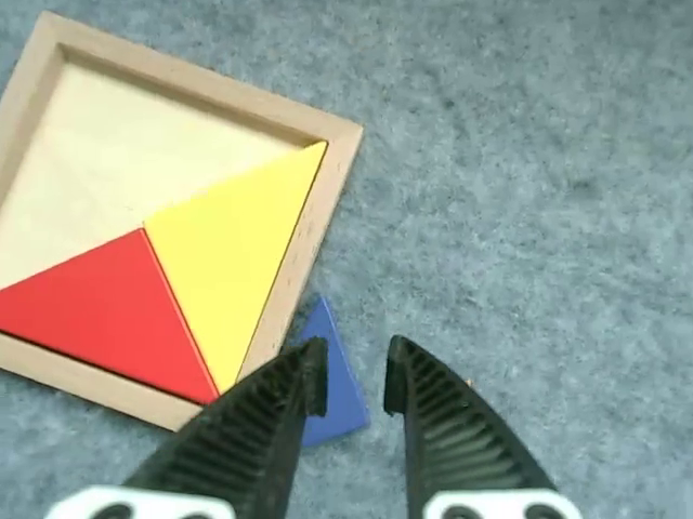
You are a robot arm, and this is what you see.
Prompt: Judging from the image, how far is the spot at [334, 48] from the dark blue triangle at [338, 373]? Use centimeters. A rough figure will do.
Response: I'd say 12 centimeters.

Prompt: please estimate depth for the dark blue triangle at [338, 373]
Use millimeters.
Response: Estimated at 166 millimeters.

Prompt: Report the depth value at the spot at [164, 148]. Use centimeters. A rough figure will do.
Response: Depth: 18 centimeters.

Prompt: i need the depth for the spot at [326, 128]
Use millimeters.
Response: Roughly 170 millimeters from the viewpoint.

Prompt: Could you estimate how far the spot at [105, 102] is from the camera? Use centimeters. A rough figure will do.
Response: The camera is 18 centimeters from the spot at [105, 102].

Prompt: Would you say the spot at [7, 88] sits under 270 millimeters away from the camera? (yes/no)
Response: Yes.

